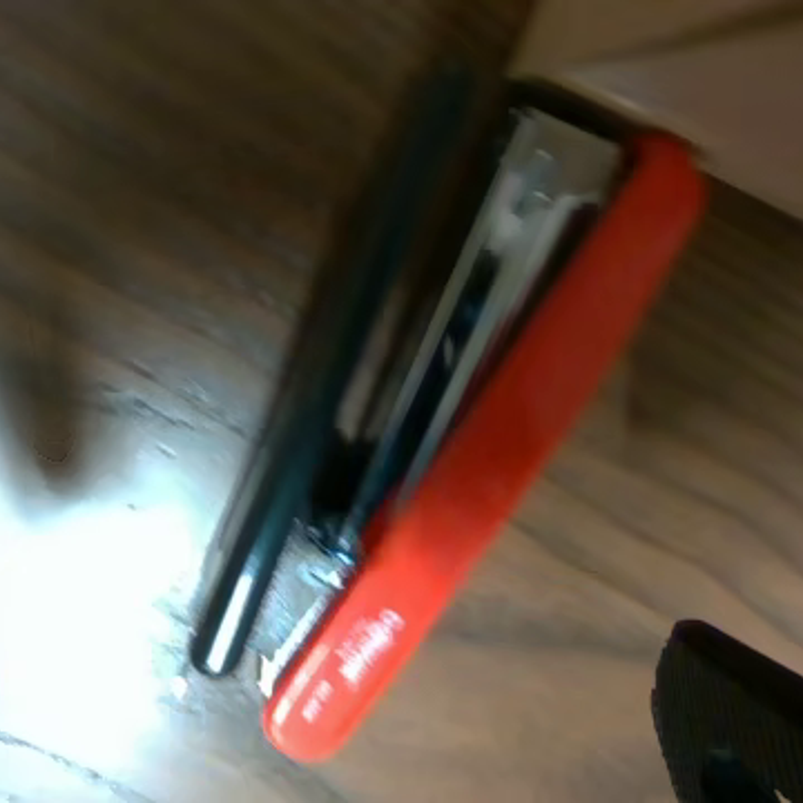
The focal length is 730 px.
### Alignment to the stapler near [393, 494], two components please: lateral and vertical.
11 millimetres right / 16 millimetres up

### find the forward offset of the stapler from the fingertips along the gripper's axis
14 millimetres

